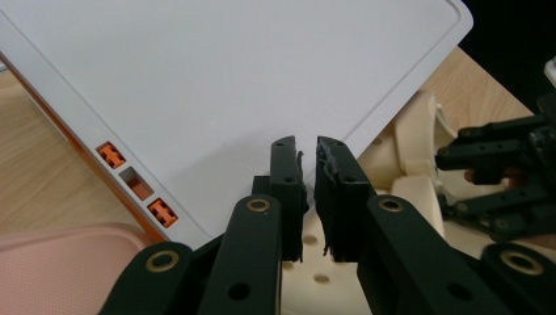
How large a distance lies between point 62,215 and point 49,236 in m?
0.035

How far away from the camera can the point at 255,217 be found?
0.069 m

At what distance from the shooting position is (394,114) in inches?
5.48

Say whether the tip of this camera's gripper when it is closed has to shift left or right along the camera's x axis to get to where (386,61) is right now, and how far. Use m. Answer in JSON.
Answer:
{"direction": "right", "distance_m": 0.050}

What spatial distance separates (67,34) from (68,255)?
16.1cm

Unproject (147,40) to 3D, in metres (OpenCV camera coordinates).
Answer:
(-0.055, -0.050, 0.120)

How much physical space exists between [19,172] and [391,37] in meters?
0.305

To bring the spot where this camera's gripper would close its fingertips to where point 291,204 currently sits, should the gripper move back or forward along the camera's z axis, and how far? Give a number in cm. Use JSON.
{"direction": "back", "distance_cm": 3.2}

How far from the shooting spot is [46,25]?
0.111 meters

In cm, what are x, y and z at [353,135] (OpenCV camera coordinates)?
(3.3, -0.9, 12.3)

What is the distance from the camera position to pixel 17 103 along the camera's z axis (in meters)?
0.261

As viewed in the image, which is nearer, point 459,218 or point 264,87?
point 264,87

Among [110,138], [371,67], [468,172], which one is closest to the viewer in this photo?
[110,138]

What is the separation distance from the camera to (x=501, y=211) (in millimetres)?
176

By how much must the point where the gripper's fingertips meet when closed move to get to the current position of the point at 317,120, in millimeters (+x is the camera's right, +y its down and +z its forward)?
(8, -23, 13)

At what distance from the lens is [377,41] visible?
16.0 cm

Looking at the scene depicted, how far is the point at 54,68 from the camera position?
0.104 metres

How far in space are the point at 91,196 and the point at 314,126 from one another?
8.78 inches

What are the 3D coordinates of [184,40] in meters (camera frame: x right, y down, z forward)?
(-0.041, -0.052, 0.126)

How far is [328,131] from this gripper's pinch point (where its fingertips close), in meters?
0.020

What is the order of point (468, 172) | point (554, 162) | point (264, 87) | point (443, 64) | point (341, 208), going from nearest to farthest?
point (341, 208), point (264, 87), point (554, 162), point (468, 172), point (443, 64)

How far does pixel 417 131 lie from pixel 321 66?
9.3cm

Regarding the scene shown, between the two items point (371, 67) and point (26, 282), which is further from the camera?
point (26, 282)

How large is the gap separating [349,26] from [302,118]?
0.076 metres

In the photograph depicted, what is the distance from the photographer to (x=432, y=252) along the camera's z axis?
0.185 feet

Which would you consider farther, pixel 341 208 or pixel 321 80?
pixel 321 80

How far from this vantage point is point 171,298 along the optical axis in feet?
0.161
